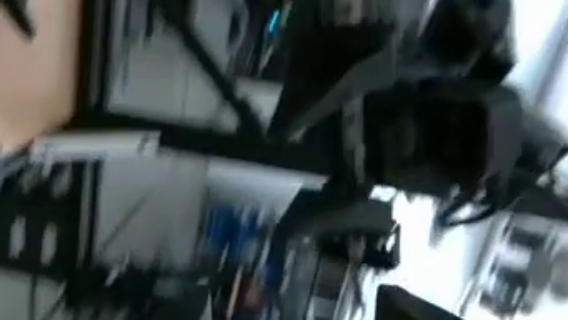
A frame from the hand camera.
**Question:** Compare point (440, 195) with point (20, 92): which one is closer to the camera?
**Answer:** Point (440, 195) is closest.

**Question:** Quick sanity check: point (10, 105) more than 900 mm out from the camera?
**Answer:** No.

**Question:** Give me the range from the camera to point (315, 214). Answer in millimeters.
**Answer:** Close to 309 mm.

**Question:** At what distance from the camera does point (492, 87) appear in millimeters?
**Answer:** Point (492, 87) sits about 337 mm away.

